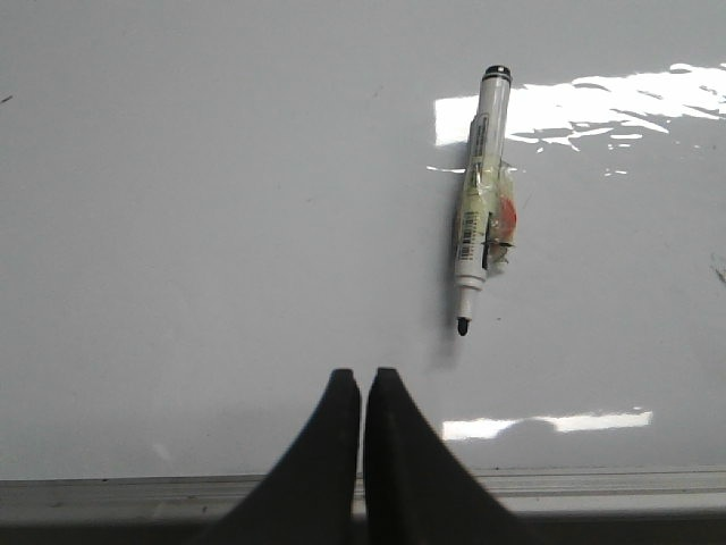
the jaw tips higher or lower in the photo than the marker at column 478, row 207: lower
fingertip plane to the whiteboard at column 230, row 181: 19.5 cm
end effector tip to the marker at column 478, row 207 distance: 16.2 cm
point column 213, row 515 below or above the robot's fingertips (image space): below
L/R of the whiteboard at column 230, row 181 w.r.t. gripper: left
